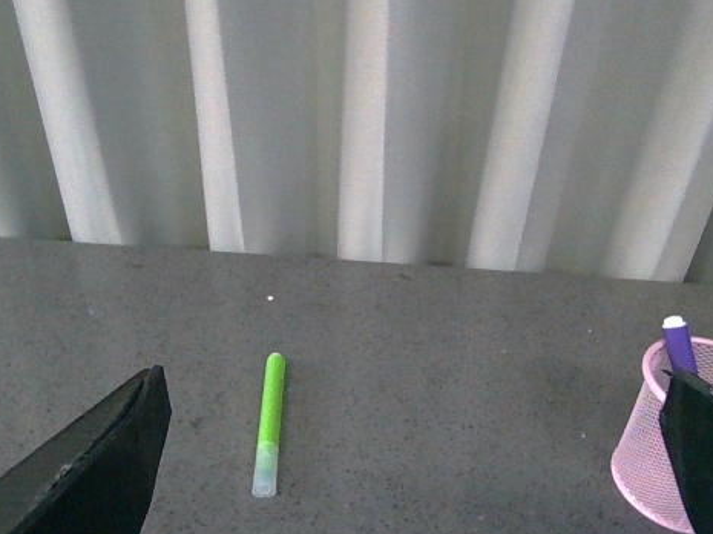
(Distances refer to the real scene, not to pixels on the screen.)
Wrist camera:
Q1. Straight-line distance, the spot at 572,223 to the spot at 9,237?
A1. 63.8cm.

Q2. Straight-line distance, the spot at 664,352 to the spot at 529,203?
A2. 25.2cm.

Q3. Straight-line distance, the spot at 479,72 to the spot at 557,298?
A3. 24.2cm.

Q4. For this image, determine the depth of the spot at 549,209.
A4. 64.2cm.

Q5. How far is the spot at 479,72 from me, looking through this camera?
A5. 59.1cm.

